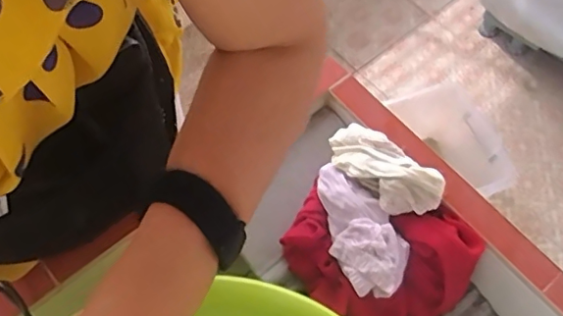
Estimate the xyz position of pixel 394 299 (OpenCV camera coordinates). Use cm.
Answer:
(11.1, 13.9, 54.0)

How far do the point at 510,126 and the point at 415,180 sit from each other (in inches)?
38.83

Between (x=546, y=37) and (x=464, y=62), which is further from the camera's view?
(x=464, y=62)

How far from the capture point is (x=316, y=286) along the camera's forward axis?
552 mm

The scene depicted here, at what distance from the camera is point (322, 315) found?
50.4cm

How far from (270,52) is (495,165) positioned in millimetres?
968

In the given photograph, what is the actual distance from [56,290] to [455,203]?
15.78 inches

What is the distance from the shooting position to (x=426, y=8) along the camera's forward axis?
157.4 centimetres

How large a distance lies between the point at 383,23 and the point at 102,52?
1365 millimetres

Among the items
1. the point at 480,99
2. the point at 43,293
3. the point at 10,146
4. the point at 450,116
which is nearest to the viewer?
the point at 10,146

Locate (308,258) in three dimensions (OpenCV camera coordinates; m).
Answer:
(0.027, 0.102, 0.560)

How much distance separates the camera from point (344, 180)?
552 mm

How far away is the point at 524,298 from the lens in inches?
21.69

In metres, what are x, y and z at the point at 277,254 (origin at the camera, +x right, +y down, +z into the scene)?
(-0.005, 0.101, 0.578)

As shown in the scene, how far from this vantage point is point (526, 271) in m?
0.533

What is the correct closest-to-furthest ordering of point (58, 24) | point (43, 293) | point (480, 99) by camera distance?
point (58, 24) < point (43, 293) < point (480, 99)

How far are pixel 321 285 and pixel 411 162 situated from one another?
5.93 inches

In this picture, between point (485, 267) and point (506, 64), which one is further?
point (506, 64)

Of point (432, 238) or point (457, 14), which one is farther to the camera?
point (457, 14)

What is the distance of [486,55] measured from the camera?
58.42 inches

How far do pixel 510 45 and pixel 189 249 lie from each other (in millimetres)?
1402

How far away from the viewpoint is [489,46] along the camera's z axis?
1.488 m

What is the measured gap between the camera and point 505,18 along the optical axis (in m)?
1.400
